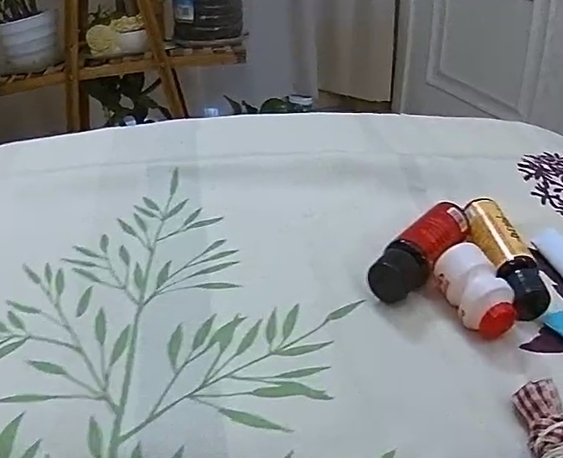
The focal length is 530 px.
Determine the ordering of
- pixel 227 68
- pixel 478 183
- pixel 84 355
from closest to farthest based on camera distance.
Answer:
pixel 84 355, pixel 478 183, pixel 227 68

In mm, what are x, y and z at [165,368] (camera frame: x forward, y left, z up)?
(193, 44, -52)

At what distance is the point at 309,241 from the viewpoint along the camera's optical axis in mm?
266

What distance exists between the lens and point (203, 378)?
0.189 meters

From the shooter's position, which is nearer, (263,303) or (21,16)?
(263,303)

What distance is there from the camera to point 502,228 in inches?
9.75

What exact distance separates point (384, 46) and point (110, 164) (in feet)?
6.418

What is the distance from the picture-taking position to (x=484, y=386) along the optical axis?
0.615ft

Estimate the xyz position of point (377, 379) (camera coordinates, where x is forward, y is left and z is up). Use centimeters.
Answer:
(19.0, -3.6, -5.4)

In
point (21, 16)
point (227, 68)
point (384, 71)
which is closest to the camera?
point (21, 16)

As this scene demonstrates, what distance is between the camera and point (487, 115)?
1.821 m

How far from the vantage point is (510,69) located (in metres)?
1.669

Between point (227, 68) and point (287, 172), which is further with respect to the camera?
point (227, 68)

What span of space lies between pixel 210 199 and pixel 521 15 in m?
1.669

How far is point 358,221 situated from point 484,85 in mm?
1753

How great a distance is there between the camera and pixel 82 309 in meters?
0.220

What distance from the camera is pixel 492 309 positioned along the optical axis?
20.3 cm

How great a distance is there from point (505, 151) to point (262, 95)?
1.730 meters

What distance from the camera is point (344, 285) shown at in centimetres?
23.7

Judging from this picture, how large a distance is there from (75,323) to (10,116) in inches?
54.03

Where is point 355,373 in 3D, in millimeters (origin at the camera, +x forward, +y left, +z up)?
(193, -28, -53)

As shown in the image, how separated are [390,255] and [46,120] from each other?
1.417m

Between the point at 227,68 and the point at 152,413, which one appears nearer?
the point at 152,413
